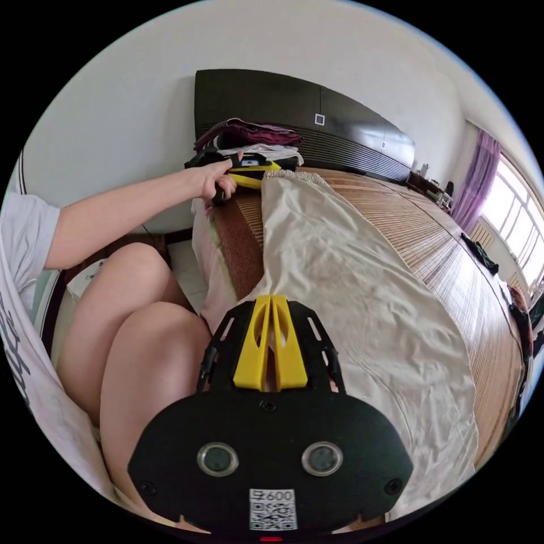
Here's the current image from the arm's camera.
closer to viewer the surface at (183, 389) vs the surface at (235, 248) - the surface at (183, 389)
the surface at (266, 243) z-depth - 0.45 meters
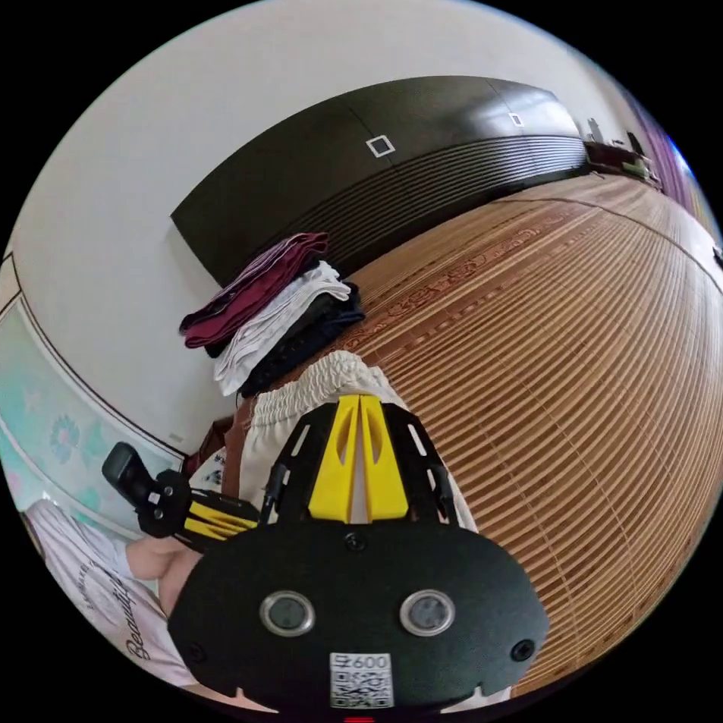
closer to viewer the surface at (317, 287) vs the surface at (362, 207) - the surface at (317, 287)
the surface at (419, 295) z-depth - 0.62 meters
